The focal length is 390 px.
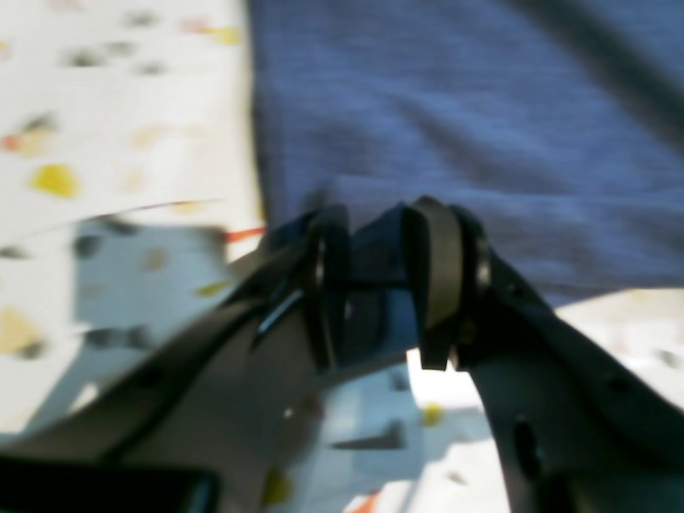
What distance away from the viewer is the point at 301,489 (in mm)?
123

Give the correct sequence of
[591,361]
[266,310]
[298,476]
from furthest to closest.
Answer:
[298,476] → [266,310] → [591,361]

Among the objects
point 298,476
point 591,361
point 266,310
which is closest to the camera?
point 591,361

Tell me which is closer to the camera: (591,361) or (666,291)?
(591,361)

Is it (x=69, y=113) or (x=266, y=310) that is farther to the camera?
(x=69, y=113)

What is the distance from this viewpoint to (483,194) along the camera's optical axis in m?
0.131

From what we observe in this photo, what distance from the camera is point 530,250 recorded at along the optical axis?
0.127 meters

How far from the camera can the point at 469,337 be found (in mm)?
88

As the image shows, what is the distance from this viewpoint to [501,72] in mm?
157

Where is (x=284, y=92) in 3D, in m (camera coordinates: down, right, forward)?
(-0.060, -0.020, 0.147)

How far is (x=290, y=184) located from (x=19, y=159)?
84 mm

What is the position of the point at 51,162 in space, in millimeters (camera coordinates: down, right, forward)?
(-30, -92, 137)

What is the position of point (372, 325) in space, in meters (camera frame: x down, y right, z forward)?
(0.022, 0.010, 0.123)

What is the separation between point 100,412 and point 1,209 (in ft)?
0.350

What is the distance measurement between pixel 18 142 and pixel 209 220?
0.208 feet

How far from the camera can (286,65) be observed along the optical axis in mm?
149

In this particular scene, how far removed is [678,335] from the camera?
14.3 cm

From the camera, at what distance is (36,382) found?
12.4 centimetres

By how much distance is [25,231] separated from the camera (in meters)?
0.132

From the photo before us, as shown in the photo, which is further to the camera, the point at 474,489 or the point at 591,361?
the point at 474,489

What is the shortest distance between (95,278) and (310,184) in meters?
0.073

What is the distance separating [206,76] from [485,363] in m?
0.135

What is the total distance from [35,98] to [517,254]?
0.169 metres
